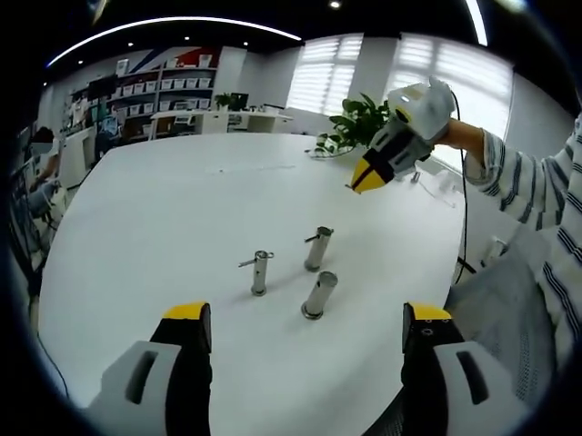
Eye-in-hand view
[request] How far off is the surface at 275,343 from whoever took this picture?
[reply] ~16.9 cm.
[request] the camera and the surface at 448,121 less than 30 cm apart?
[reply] Yes.
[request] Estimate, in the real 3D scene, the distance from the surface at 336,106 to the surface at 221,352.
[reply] ~345.4 cm.
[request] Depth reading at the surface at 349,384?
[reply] ~13.9 cm.
